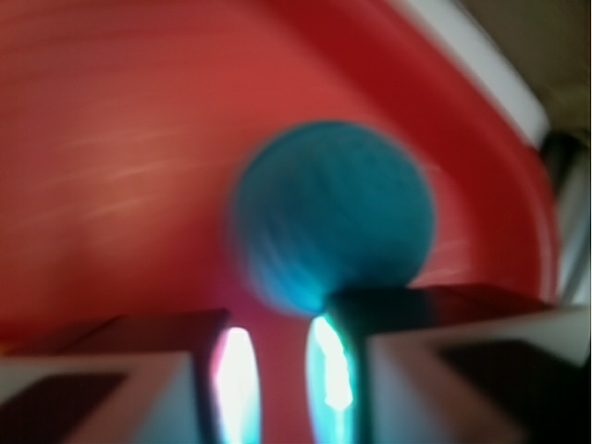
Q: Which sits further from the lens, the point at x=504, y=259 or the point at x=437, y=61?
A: the point at x=504, y=259
